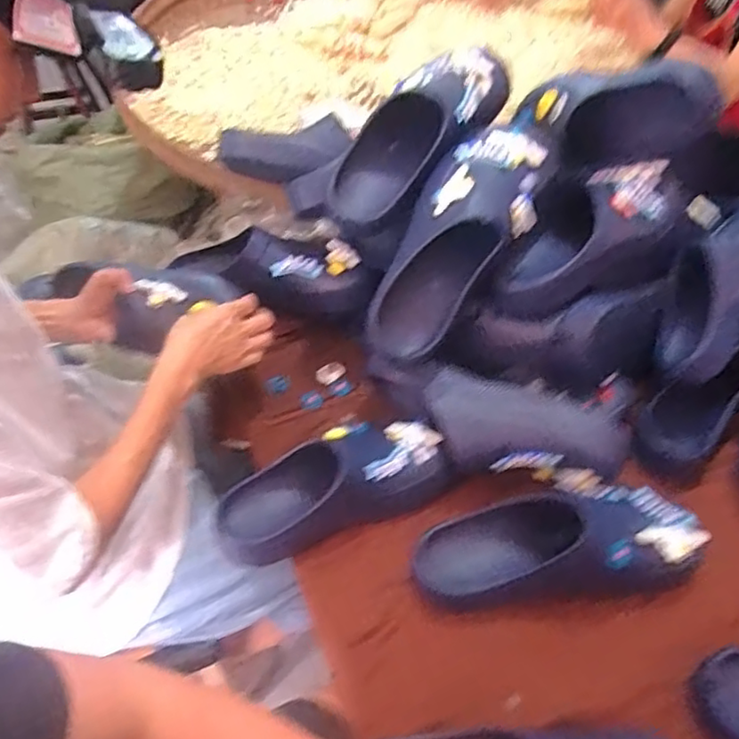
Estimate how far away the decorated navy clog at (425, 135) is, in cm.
74.9
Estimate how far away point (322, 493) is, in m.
0.647
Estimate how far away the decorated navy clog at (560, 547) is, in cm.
64.7
